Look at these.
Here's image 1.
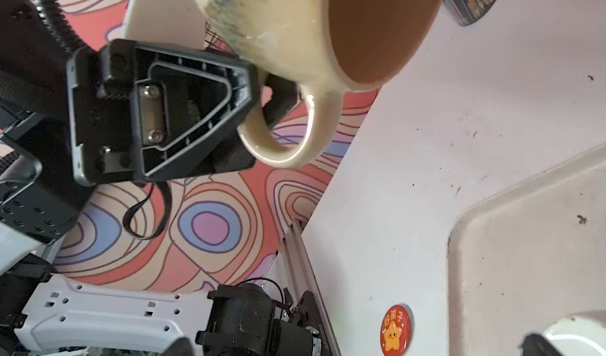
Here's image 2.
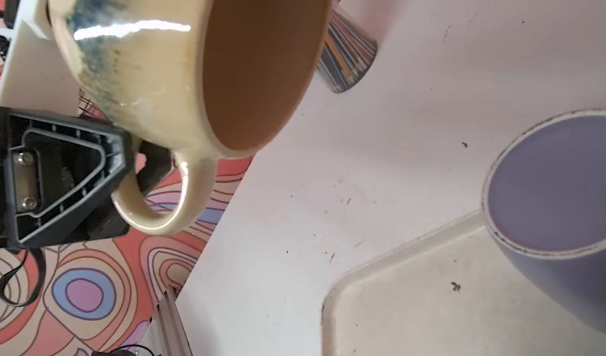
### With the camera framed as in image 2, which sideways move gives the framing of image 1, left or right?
Left.

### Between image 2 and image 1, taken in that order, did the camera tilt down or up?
Down.

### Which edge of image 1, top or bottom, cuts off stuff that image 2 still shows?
Top.

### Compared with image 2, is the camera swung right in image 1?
No.

